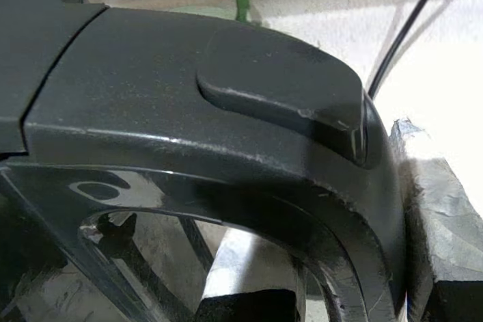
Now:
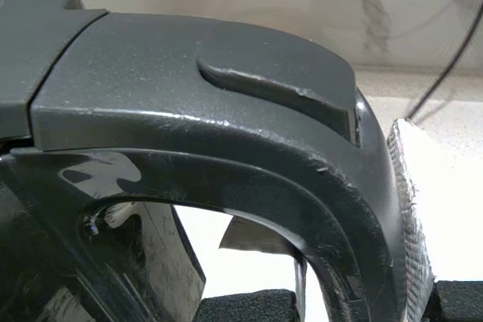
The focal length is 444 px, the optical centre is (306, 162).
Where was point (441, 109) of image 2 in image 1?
[440, 15]
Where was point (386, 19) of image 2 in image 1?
out of view
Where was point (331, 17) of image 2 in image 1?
out of view
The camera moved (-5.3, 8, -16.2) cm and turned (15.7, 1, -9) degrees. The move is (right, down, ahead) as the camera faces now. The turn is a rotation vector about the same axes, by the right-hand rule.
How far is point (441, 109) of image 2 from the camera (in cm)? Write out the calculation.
Match in image 1: (440, 15)
Lens distortion: small
Without the rotation = (440, 15) rotated by (-15.7, -1, 9) degrees = (437, 162)
Parallax in y = 162 - 109 = 53 px
Pixels from centre = 162 - 162 = 0 px
Depth = (focal length * move down - pixels from centre * move ahead) / parallax = (444 * 8 - 0 * (-16.2)) / 53 = (3552 - 0) / 53 = 3552 / 53 = 67.0 cm
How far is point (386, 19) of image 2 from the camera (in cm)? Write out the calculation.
Match in image 1: out of view, so can't triangulate
Depth by eye: about 62.4 cm
